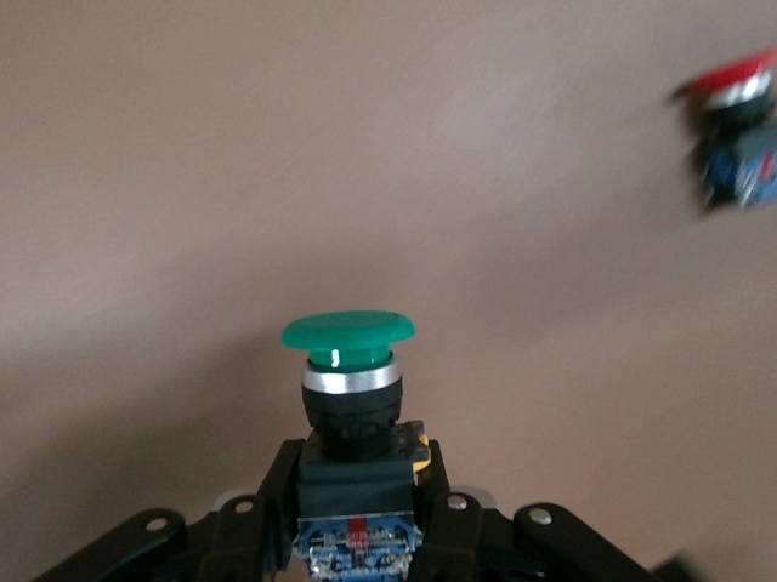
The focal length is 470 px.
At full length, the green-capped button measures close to 34 millimetres.
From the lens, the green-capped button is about 128 millimetres away.
